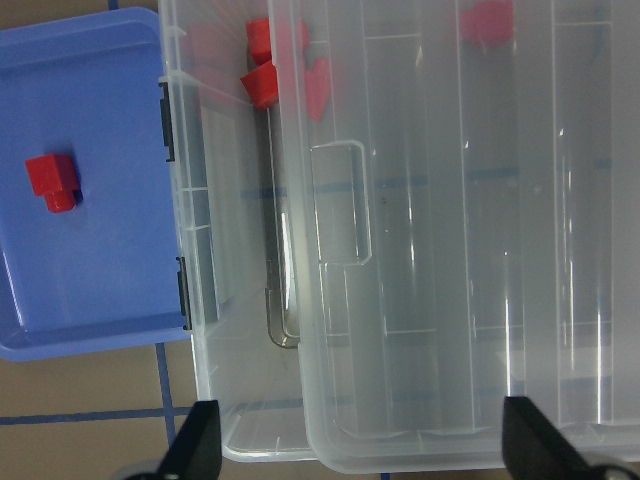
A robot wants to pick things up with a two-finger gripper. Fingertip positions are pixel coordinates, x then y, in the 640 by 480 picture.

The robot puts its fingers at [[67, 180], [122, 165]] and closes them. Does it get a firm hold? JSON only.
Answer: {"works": false, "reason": "finger_hits_object"}

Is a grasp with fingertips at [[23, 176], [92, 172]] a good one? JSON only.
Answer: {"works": true}

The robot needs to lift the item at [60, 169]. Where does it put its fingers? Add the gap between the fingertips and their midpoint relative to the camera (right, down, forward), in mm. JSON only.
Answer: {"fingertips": [[26, 183], [89, 165]], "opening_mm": 73, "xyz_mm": [-275, -70, 481]}

